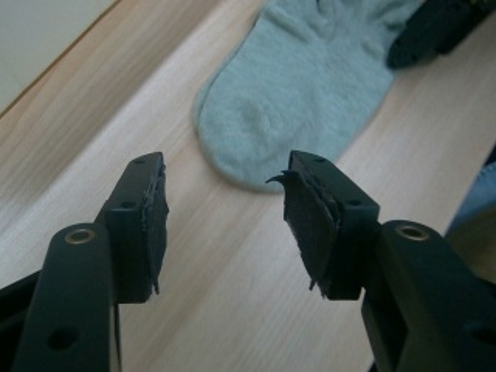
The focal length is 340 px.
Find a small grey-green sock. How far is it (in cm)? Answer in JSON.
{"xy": [290, 96], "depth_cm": 18.6}
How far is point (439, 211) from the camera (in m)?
0.180
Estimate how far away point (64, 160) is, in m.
0.166
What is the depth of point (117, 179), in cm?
16.6
